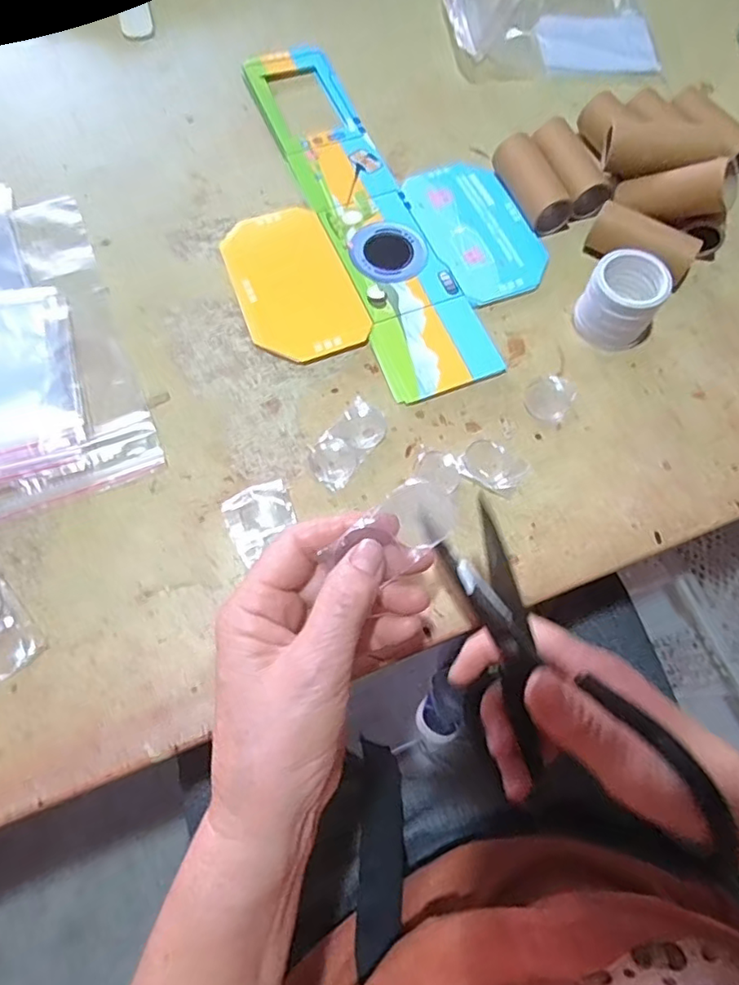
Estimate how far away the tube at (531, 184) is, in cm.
42.8
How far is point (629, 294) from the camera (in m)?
0.36
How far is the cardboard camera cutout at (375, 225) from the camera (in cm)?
43.5
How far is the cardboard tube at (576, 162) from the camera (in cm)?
43.8
